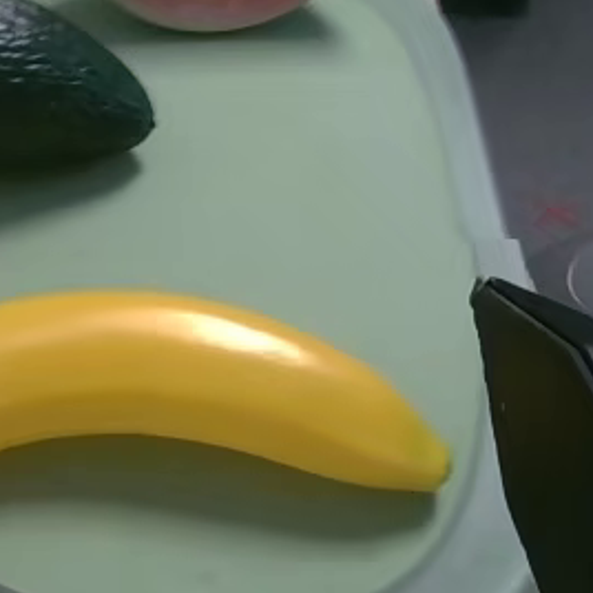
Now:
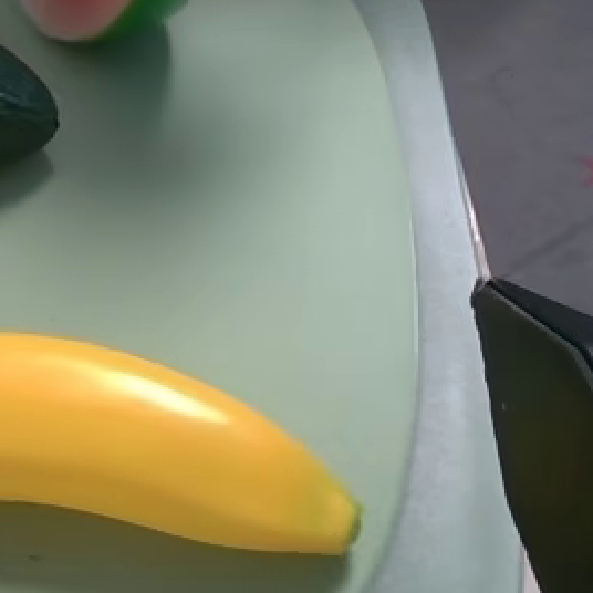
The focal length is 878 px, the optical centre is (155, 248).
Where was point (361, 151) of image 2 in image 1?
[413, 167]
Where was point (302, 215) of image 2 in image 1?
[365, 218]
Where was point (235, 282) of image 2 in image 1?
[312, 270]
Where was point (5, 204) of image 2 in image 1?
[104, 191]
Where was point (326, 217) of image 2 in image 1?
[386, 221]
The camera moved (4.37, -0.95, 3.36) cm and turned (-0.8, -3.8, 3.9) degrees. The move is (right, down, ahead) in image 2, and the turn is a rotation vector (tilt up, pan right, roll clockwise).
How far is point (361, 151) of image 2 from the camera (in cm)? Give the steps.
Same point in image 1: (413, 167)
Lens distortion: small
With the camera's turn undone = (413, 167) rotated by (0.8, 3.8, -3.9) degrees = (471, 133)
Parallax in x = 471 - 361 = 110 px
Pixels from centre = 471 - 155 = 316 px
Depth = (focal length * move right - pixels from centre * move ahead) / parallax = (878 * 4.37 - 316 * 3.36) / 110 = (3836.86 - 1061.76) / 110 = 2775.1 / 110 = 25.2 cm
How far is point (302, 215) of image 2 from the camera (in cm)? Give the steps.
Same point in image 1: (365, 218)
Lens distortion: small
With the camera's turn undone = (365, 218) rotated by (0.8, 3.8, -3.9) degrees = (425, 189)
Parallax in x = 425 - 302 = 123 px
Pixels from centre = 425 - 155 = 270 px
Depth = (focal length * move right - pixels from centre * move ahead) / parallax = (878 * 4.37 - 270 * 3.36) / 123 = (3836.86 - 907.2) / 123 = 2929.66 / 123 = 23.8 cm
